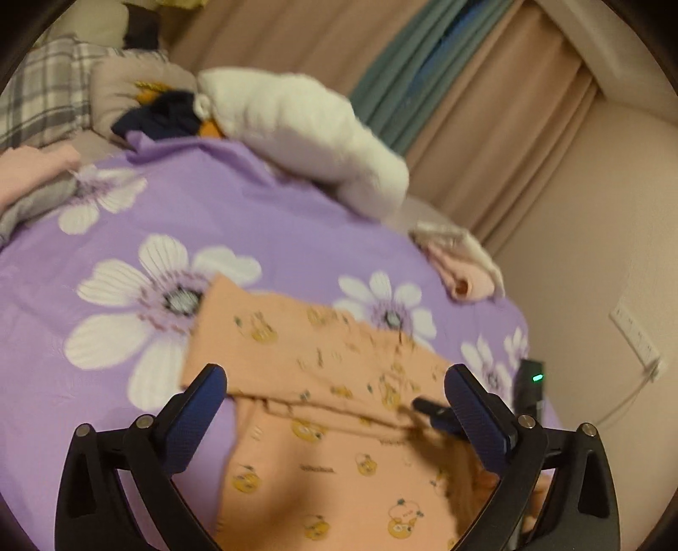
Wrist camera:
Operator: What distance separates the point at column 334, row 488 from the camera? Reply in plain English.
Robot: In camera coordinates, the point at column 334, row 488 has a depth of 182 millimetres.
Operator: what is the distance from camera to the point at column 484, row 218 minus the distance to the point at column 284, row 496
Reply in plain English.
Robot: Relative to the point at column 284, row 496, the point at column 484, row 218 is further back by 1236 millimetres.
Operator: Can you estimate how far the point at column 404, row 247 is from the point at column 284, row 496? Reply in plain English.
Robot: The point at column 284, row 496 and the point at column 404, row 247 are 571 millimetres apart.
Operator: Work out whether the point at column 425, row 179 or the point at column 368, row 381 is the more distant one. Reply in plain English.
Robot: Of the point at column 425, row 179 and the point at column 368, row 381, the more remote from the camera is the point at column 425, row 179.
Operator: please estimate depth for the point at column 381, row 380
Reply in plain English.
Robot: The z-distance from the camera to the point at column 381, row 380 is 326 millimetres.
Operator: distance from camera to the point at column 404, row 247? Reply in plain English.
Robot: The point at column 404, row 247 appears at a camera distance of 618 millimetres.
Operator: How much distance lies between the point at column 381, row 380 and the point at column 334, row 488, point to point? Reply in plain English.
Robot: The 3D distance between the point at column 381, row 380 and the point at column 334, row 488 comes to 166 millimetres.
